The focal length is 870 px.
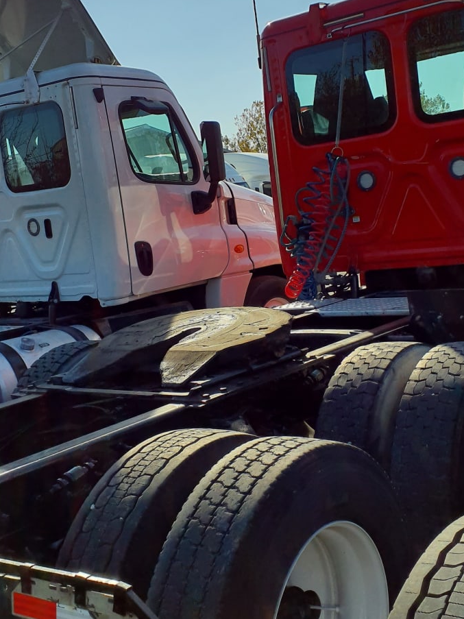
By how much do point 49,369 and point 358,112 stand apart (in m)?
2.91

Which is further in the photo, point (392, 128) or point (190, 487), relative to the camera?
point (392, 128)

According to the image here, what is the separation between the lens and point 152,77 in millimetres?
6535

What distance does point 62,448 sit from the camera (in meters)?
2.76

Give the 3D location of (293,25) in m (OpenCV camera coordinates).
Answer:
(0.43, -2.00, 6.03)

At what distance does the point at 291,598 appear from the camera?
252 centimetres

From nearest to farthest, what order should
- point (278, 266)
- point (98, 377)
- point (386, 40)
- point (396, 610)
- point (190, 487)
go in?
point (396, 610)
point (190, 487)
point (98, 377)
point (386, 40)
point (278, 266)

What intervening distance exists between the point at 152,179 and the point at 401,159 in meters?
1.86

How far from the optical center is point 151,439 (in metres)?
2.74

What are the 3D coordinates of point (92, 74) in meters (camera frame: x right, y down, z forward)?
(-0.97, -1.64, 6.02)

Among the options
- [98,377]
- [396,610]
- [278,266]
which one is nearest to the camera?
[396,610]

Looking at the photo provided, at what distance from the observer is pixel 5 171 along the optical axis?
6.52 metres

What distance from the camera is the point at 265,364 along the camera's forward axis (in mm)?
3685

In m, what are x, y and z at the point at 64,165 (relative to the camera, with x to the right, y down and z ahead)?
(-1.19, -1.02, 6.15)

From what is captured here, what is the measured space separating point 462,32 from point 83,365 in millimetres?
3317

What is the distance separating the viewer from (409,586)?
212 centimetres

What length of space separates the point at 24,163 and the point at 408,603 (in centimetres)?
507

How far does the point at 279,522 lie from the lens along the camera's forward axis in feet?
7.54

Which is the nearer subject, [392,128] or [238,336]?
[238,336]

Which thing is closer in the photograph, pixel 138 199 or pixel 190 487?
pixel 190 487

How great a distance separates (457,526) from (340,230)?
3.89m

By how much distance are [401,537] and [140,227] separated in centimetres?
388

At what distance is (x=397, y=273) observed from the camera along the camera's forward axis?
20.7 feet
